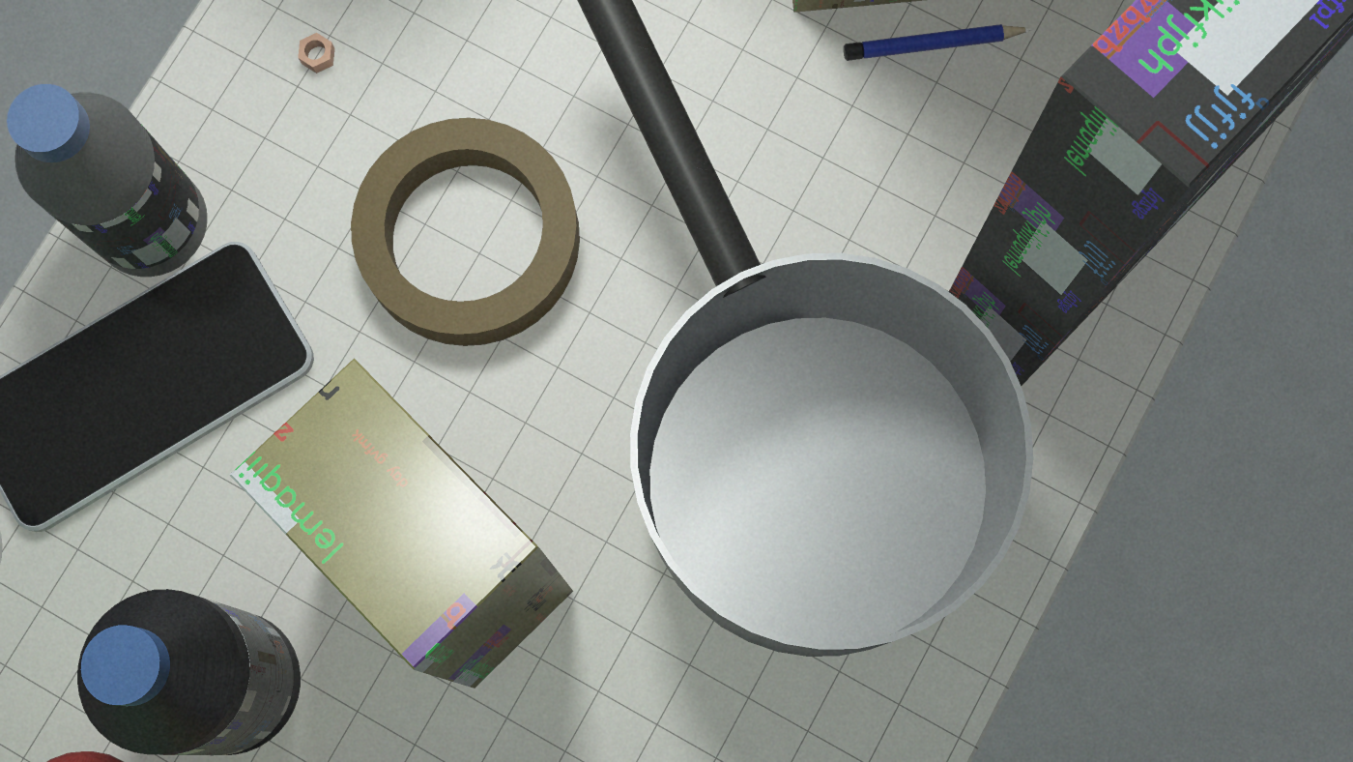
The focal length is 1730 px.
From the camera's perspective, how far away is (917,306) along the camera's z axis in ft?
2.536

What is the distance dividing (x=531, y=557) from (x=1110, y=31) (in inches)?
11.01

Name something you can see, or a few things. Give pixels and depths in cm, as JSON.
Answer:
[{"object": "box", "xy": [402, 530], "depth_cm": 64.4}, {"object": "bottle", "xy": [187, 676], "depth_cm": 67.8}]

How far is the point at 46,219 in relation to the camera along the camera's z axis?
5.851ft

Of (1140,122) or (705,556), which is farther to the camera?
(705,556)

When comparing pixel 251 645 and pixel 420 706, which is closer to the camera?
pixel 251 645

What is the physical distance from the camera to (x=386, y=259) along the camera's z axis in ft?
2.702

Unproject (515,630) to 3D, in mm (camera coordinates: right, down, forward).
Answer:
(-71, 110, 763)

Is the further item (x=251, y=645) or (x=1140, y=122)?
(x=251, y=645)

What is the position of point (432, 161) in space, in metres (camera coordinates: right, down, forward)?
(-0.119, -0.107, 0.840)

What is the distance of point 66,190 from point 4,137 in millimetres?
1162

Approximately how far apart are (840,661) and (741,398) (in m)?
0.132

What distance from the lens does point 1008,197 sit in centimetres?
64.7

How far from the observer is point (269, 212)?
855 mm

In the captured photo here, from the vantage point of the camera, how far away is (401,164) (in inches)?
32.81

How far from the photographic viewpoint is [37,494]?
81.8 cm

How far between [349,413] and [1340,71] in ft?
4.728

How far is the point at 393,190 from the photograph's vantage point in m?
0.831
